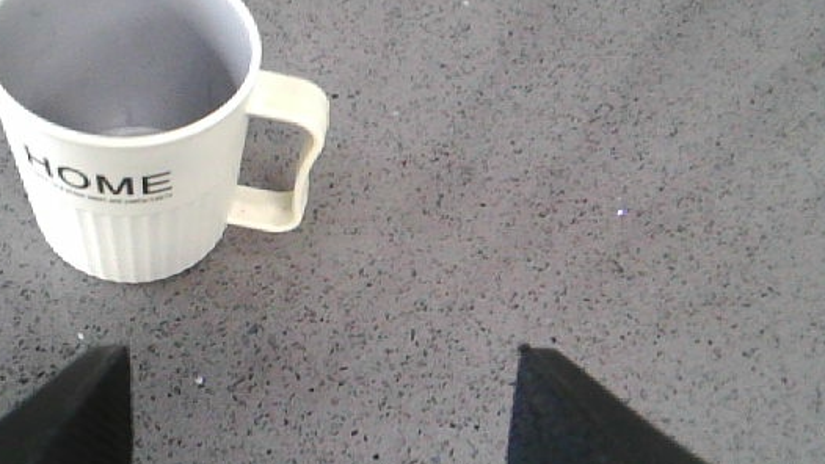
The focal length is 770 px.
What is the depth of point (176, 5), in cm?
27.3
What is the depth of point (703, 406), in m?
0.31
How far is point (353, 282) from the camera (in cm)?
31.3
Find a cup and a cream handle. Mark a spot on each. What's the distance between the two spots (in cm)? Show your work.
Cup: pixel (118, 54), depth: about 29.8 cm
Cream handle: pixel (283, 97), depth: about 24.9 cm
Gap across the image: about 7.0 cm
Depth gap = 29.8 - 24.9 = 4.9 cm
Total distance = sqrt(gap across the image^2 + depth gap^2) = sqrt(7.0^2 + 4.9^2) = 8.5 cm
